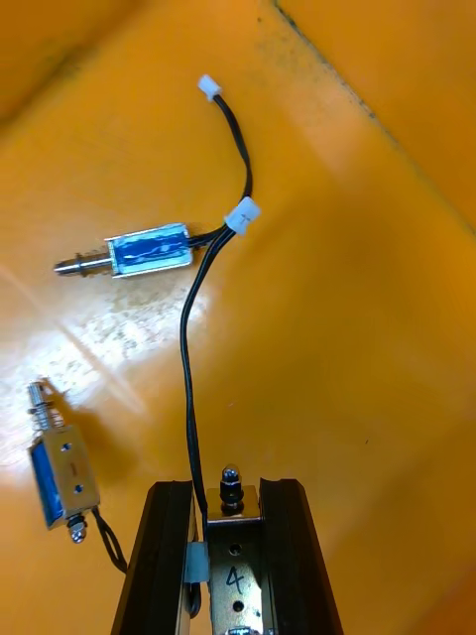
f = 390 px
Checking: how far is the spot at [46, 163] from my camera right now (centimetres)? Round it.
Answer:
approximately 15 cm
Please report the distance between the lens and the spot at [37, 458]. I need it in centimetres. Round it.
Answer:
approximately 14 cm
How far off is the spot at [37, 458] from the spot at [18, 348] (centimetres)? Round it.
Answer:
approximately 4 cm
distance from camera to the spot at [18, 348] (centimetres)? Round it.
Answer:
approximately 15 cm
Measure the straight-line distance from the spot at [79, 423] to the spot at [46, 163]. I need it in centimetres. Round it.
Answer:
approximately 10 cm
